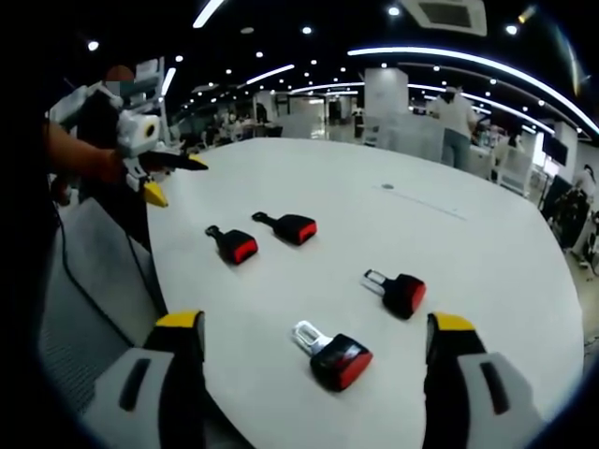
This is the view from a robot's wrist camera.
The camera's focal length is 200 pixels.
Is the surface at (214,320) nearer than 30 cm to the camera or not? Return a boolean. True
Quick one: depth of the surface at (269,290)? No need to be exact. It's about 26 cm away.
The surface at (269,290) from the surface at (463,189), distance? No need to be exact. Best guess: 75 cm.
